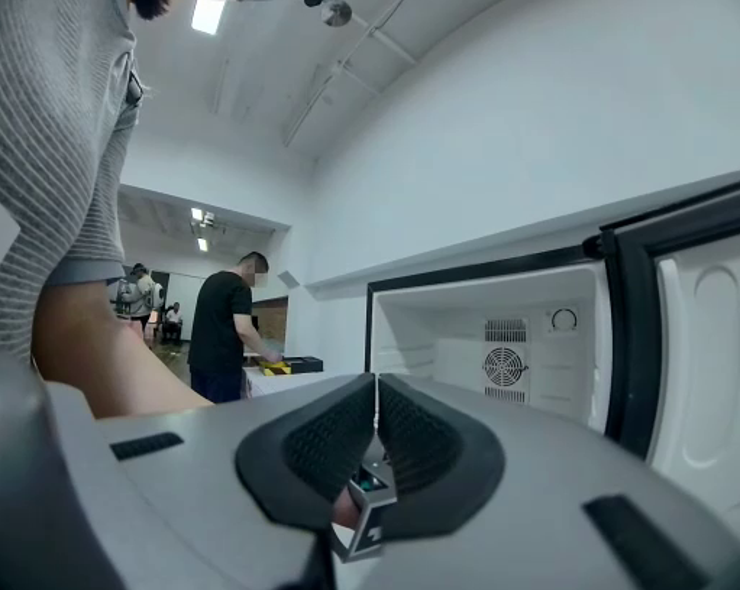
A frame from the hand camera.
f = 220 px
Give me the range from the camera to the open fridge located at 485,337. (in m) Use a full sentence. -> In camera coordinates, the open fridge located at 485,337 has a depth of 0.45 m.
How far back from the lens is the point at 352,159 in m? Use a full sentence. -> The z-distance from the camera to the point at 352,159 is 1.71 m.
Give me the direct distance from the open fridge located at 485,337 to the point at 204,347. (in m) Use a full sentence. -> The distance separating the open fridge located at 485,337 and the point at 204,347 is roughly 1.46 m.
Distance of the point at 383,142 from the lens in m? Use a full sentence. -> The photo places the point at 383,142 at a depth of 1.39 m.
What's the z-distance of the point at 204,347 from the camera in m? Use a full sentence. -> Judging by eye, the point at 204,347 is 1.16 m from the camera.
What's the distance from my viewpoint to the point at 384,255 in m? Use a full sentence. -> From the lens, the point at 384,255 is about 1.25 m away.
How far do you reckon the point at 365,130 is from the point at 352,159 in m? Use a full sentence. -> Measured point to point, the point at 365,130 and the point at 352,159 are 0.29 m apart.
